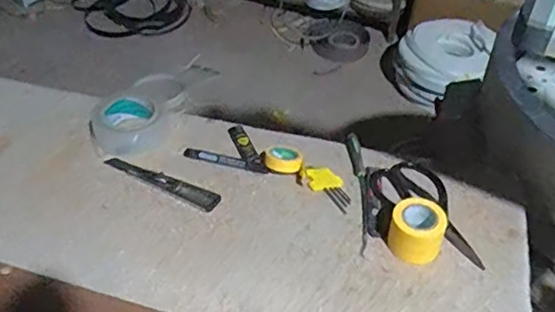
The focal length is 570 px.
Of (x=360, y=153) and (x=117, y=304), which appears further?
(x=360, y=153)

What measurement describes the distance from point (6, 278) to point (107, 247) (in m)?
0.120

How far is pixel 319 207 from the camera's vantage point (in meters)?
0.795

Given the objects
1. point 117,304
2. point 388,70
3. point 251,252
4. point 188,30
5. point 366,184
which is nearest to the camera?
point 117,304

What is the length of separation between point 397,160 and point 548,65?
392 mm

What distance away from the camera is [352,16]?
2.695 meters

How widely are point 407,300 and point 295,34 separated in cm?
217.2

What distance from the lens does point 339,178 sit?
32.82 inches

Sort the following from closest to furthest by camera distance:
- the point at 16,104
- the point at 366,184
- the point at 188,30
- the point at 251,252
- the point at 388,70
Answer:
the point at 251,252, the point at 366,184, the point at 16,104, the point at 388,70, the point at 188,30

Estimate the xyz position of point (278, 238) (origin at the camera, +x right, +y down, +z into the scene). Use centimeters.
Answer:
(0.2, 10.9, 75.7)

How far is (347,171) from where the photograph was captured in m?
0.841

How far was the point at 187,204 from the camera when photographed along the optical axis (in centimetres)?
79.2

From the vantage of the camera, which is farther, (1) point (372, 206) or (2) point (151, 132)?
(2) point (151, 132)

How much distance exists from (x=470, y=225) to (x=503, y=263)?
0.071 m

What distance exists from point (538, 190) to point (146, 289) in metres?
0.606

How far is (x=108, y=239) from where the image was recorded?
742mm

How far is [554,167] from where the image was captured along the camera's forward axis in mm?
864

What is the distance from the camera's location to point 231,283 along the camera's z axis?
27.61 inches

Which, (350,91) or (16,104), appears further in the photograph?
(350,91)

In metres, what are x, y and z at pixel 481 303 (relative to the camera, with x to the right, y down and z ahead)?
(0.242, 0.174, 0.676)

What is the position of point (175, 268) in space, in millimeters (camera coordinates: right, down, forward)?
(-128, 141, 717)

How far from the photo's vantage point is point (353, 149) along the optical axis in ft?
2.833

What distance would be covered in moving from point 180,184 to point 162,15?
2.189 meters
